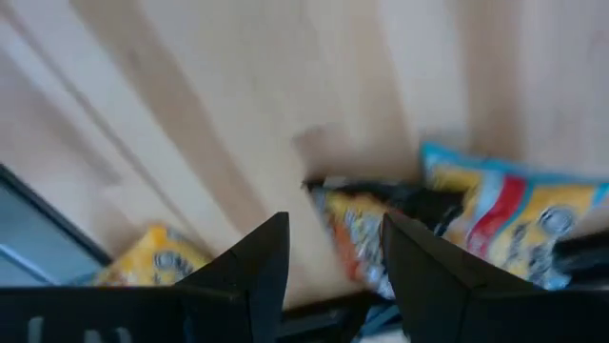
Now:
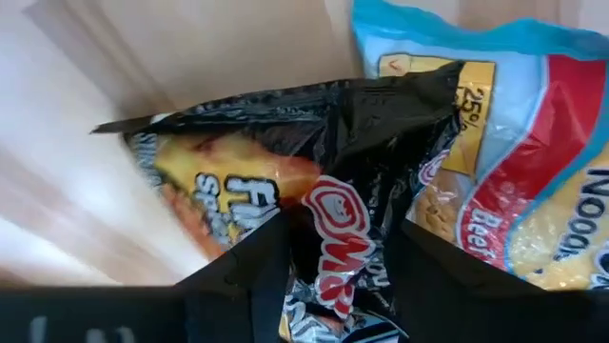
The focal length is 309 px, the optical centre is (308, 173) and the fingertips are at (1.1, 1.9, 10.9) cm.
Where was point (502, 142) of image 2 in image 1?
[483, 208]
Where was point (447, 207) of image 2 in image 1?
[460, 234]
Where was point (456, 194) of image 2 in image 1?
[463, 229]
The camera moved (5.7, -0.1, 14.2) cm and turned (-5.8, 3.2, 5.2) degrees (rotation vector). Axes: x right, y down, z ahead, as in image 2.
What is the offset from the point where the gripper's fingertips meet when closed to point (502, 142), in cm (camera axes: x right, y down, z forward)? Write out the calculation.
Same point in image 1: (483, 208)
Lens distortion: too large to triangulate
Depth ≈ 9.3 cm
Right of the camera = (x - centre x) × depth / focal length = (502 - 308) × 9.3 / 309 = 5.8 cm
Down from the camera = (y - centre y) × depth / focal length = (142 - 173) × 9.3 / 309 = -0.9 cm
From the fingertips = (right, down, depth) - fingertips = (5.8, -0.9, 9.3) - (1.1, 1.9, 10.9) = (4.7, -2.8, -1.6) cm
Between the fingers? no
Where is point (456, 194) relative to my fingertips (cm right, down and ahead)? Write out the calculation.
Same point in image 1: (463, 229)
Lens distortion: small, but the point shifts too little to triangulate reliably
Depth ≈ 10.6 cm
Right of the camera = (x - centre x) × depth / focal length = (456 - 308) × 10.6 / 309 = 5.1 cm
Down from the camera = (y - centre y) × depth / focal length = (194 - 173) × 10.6 / 309 = 0.7 cm
From the fingertips = (right, down, depth) - fingertips = (5.1, 0.7, 10.6) - (1.1, 1.9, 10.9) = (4.0, -1.2, -0.3) cm
Between the fingers? maybe
